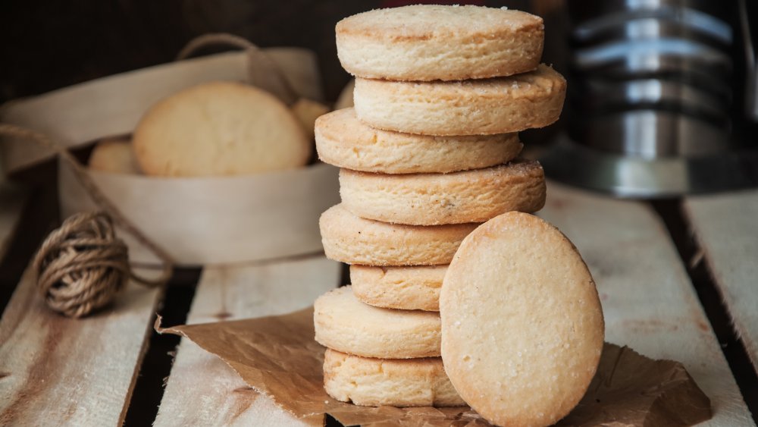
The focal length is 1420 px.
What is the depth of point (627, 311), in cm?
50.3
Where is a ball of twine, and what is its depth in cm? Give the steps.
Pixel: (82, 265)
Endpoints: (60, 312), (105, 214)
Span in the image = sqrt((105 - 60)**2 + (312 - 214)**2) = 108 px
Actual span ~ 3.8 cm
Distance from the camera = focal length * actual span / span in the image = 1420 * 3.8 / 108 = 50.0 cm
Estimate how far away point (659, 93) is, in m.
0.62
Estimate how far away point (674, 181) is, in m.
0.63
